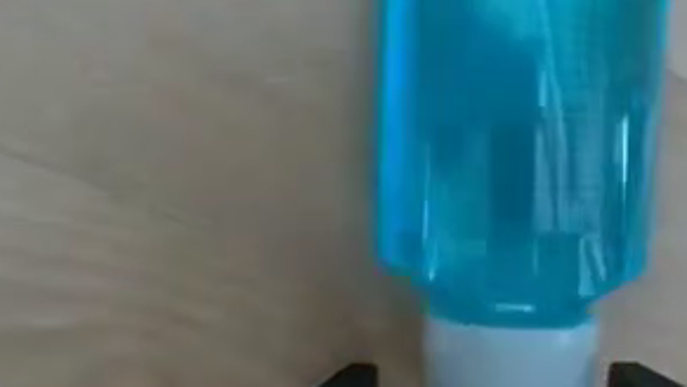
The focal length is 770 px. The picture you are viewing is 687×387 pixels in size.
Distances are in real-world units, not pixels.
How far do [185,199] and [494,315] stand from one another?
4.6 cm

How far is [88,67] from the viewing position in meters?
0.11

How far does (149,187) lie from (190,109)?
1.2 centimetres

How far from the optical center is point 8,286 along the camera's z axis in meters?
0.11

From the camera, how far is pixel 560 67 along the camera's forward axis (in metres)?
0.09

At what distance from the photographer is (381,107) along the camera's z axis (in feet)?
0.34

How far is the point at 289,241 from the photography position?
0.365 feet

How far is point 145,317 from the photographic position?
111 mm

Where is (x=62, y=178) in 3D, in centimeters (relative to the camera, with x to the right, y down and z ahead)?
(-3.8, -0.2, 10.8)

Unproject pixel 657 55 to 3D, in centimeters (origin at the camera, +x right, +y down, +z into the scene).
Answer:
(4.2, -1.9, 10.1)

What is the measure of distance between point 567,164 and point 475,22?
0.069ft

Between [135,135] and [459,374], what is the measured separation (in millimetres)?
54

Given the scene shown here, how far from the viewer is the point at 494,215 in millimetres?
96

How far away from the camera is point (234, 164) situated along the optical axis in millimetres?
110

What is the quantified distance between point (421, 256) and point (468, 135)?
17 millimetres

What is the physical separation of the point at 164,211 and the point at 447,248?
4.0cm

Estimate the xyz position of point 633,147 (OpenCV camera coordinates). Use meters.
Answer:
(0.038, -0.006, 0.098)

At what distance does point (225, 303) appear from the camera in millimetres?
112
